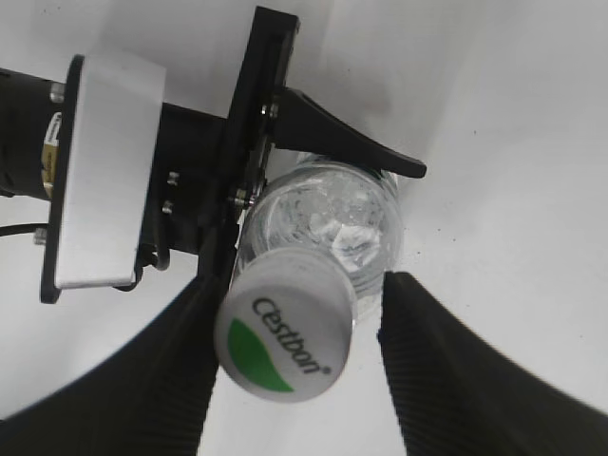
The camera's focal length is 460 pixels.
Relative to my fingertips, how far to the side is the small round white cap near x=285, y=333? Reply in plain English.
3 mm to the left or so.

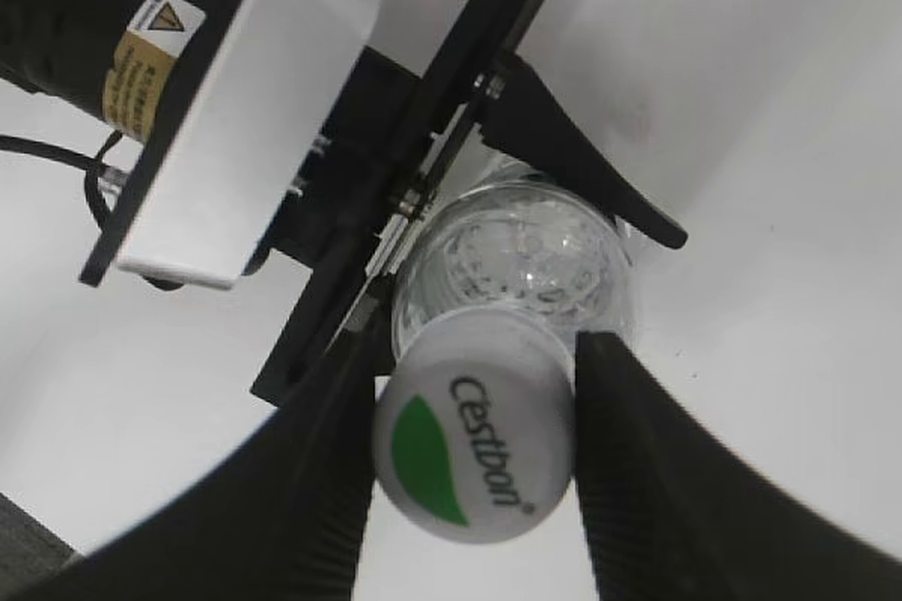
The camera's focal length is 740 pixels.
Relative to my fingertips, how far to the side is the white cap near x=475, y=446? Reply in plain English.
1 mm to the left or so.

